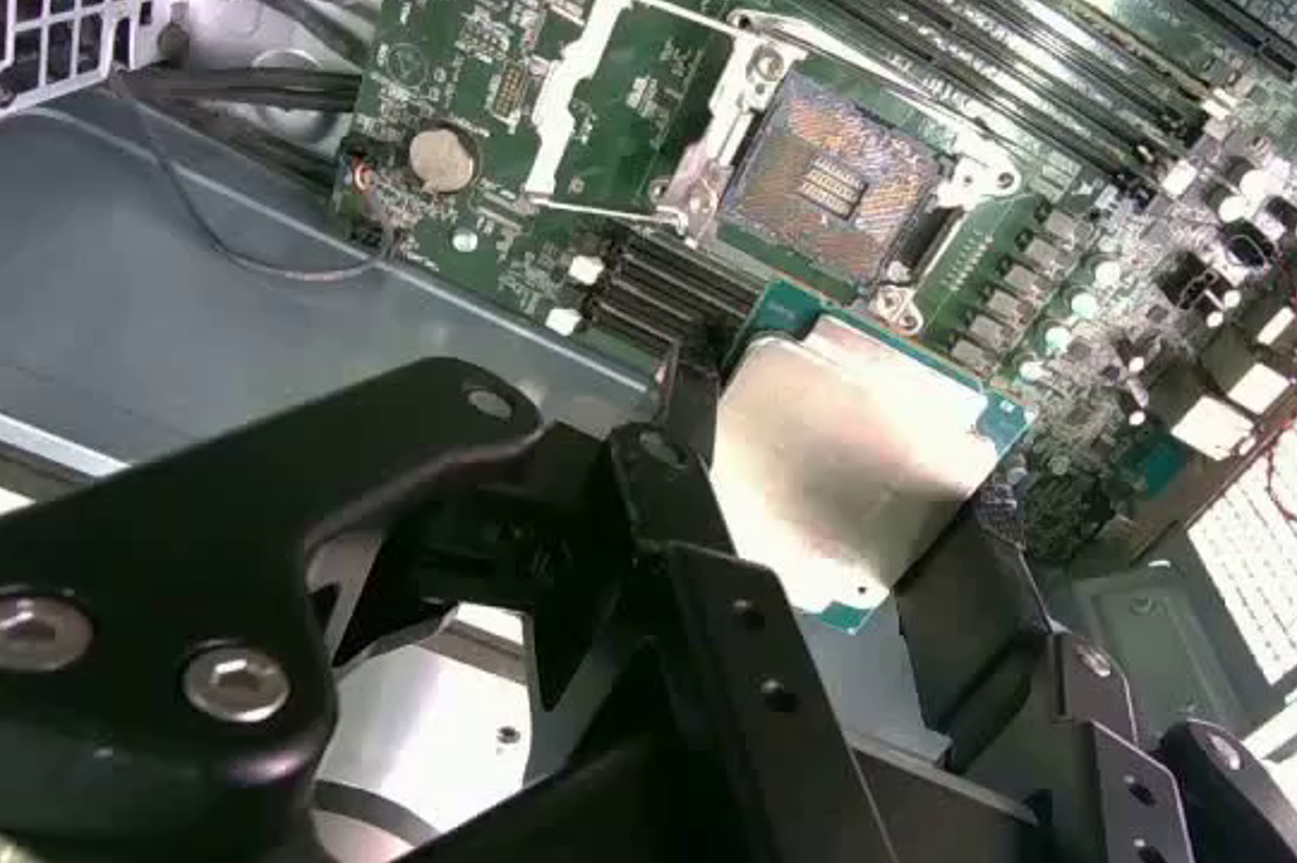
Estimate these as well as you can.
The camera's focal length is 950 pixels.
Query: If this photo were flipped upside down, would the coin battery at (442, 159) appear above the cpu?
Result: no
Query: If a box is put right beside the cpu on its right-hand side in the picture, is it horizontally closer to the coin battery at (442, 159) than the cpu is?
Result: no
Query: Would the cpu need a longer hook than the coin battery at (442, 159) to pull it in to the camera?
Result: no
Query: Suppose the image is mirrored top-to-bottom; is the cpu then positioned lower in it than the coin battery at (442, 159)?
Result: no
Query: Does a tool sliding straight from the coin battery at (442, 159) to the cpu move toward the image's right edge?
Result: yes
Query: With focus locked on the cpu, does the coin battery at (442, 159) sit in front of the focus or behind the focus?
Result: behind the focus
